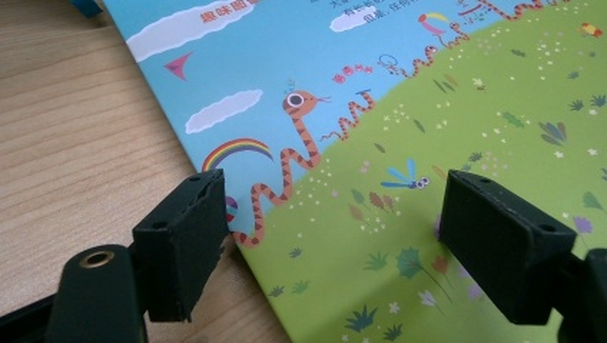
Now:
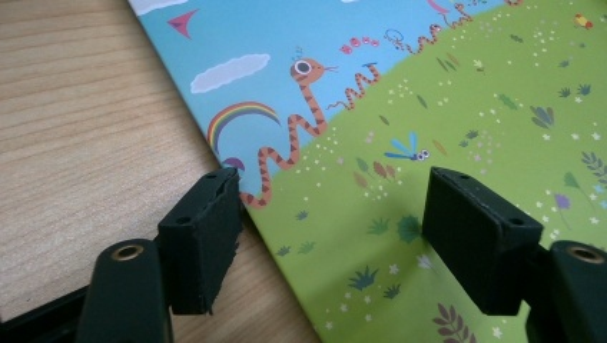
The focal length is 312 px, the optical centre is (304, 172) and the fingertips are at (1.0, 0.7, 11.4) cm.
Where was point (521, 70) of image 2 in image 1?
[526, 85]
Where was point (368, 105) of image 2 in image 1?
[363, 133]
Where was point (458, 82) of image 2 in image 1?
[458, 102]
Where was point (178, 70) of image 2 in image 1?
[174, 112]
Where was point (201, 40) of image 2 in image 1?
[196, 81]
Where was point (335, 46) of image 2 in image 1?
[328, 76]
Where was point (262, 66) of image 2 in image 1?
[255, 102]
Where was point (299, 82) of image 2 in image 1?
[292, 115]
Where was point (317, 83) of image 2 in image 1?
[310, 115]
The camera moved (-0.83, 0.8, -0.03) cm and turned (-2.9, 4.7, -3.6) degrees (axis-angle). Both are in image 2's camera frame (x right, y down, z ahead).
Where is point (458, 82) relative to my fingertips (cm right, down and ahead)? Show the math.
In image 1: (458, 102)
Lens distortion: small, but the parallax is too slight for a reliable depth
Estimated depth ≈ 13.0 cm
Right of the camera = (x − centre x) × depth / focal length = (458 − 304) × 13.0 / 312 = 6.4 cm
Down from the camera = (y − centre y) × depth / focal length = (82 − 172) × 13.0 / 312 = -3.8 cm
Offset = (right, down, depth) − fingertips = (6.4, -3.8, 13.0) − (1.0, 0.7, 11.4) = (5.4, -4.5, 1.6) cm
Is that point where the fingertips would close? no
